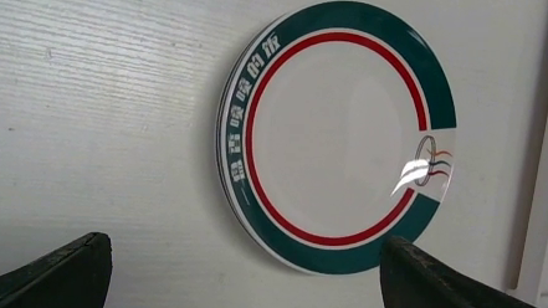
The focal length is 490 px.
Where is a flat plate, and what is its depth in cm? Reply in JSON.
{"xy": [338, 137], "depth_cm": 36.2}
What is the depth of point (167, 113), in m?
0.33
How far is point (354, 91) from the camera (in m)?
0.36
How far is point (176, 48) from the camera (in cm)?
32.7
